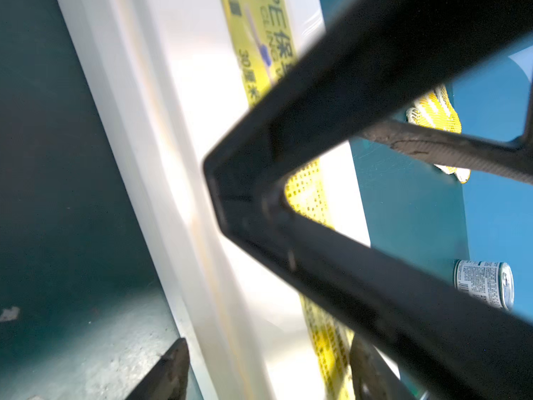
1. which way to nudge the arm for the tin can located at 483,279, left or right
Right, no doubt.
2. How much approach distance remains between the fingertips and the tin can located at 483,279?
Estimated 220 mm.
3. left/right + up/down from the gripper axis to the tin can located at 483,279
The gripper should go 343 mm right and 189 mm down.
